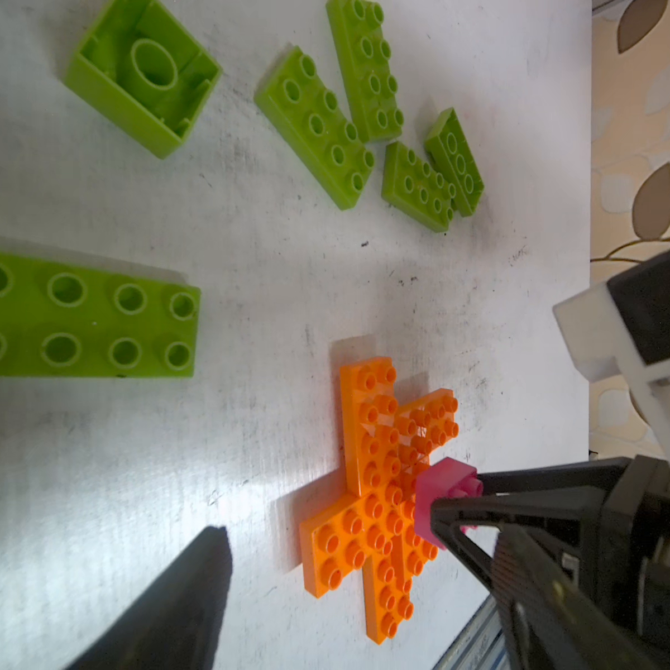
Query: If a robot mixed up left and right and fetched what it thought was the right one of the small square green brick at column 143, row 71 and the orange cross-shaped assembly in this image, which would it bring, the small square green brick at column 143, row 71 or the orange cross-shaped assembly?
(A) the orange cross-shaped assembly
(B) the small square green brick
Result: B
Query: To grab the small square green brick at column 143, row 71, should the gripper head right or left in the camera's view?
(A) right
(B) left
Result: B
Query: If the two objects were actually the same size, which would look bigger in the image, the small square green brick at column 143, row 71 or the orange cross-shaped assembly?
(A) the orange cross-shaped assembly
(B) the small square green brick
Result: B
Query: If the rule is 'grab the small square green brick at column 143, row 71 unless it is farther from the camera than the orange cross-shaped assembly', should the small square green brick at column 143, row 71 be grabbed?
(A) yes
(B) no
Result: A
